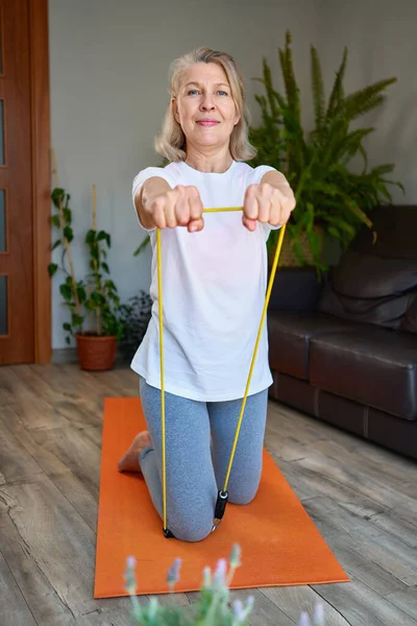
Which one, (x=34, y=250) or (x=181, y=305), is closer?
(x=181, y=305)

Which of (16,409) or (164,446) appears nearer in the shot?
(164,446)

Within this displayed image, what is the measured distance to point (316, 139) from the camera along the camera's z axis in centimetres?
400

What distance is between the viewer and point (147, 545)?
1.80 m

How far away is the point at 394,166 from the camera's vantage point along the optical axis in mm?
3809

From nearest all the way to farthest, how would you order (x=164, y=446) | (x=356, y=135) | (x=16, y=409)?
(x=164, y=446)
(x=16, y=409)
(x=356, y=135)

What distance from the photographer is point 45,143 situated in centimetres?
388

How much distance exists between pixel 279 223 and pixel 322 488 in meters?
1.11

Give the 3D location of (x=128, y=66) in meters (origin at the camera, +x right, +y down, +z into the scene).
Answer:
(-0.47, -1.45, 4.05)

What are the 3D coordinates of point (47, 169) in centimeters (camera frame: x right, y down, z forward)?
(-91, -81, 390)

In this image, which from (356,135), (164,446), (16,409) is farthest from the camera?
(356,135)

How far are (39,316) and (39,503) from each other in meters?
2.03

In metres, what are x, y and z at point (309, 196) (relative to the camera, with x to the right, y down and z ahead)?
(0.55, -0.64, 3.76)

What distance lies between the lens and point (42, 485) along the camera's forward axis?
222cm

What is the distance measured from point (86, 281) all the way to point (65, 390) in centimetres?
88

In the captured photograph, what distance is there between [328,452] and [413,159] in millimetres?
1879

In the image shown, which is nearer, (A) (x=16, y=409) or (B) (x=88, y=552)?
(B) (x=88, y=552)

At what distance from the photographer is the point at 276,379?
10.5 feet

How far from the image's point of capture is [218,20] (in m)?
4.25

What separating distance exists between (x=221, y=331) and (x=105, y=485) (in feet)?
2.50

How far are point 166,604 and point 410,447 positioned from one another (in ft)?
4.05

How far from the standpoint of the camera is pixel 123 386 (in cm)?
356

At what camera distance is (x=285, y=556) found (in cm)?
177
